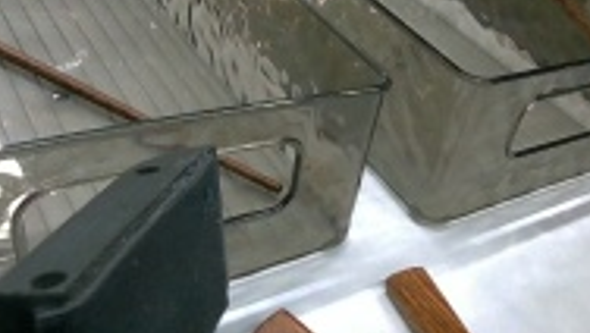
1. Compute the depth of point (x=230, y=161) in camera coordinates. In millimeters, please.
It's roughly 305 mm from the lens.
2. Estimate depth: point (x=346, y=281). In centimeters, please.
26.4 cm, roughly.
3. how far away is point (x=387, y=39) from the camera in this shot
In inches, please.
Depth: 11.1 in.
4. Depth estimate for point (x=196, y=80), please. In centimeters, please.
Depth: 36.1 cm.
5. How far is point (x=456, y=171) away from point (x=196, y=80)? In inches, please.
Roughly 5.9 in in a straight line.
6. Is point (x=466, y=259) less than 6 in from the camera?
no
